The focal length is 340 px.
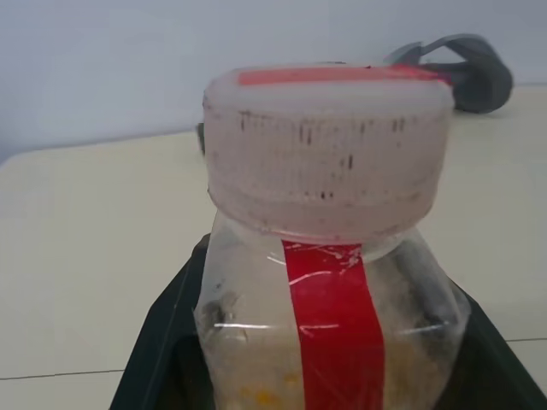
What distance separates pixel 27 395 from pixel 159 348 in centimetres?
19.8

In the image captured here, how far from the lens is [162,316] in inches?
2.53

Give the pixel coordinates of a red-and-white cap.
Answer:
(329, 145)

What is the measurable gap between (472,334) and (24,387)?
24.1 cm

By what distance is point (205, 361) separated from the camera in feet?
0.202

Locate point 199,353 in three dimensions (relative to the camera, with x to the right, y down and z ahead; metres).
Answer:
(-0.014, 0.026, 0.061)

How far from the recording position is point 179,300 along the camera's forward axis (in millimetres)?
66

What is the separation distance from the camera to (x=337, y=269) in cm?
6.1

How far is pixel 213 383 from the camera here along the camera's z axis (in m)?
0.063

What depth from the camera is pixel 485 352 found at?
0.204 ft

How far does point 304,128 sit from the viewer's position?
64mm

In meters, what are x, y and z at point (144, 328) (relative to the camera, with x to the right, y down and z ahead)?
(-0.024, 0.022, 0.063)

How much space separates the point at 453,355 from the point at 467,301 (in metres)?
0.013

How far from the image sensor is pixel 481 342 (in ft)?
0.207
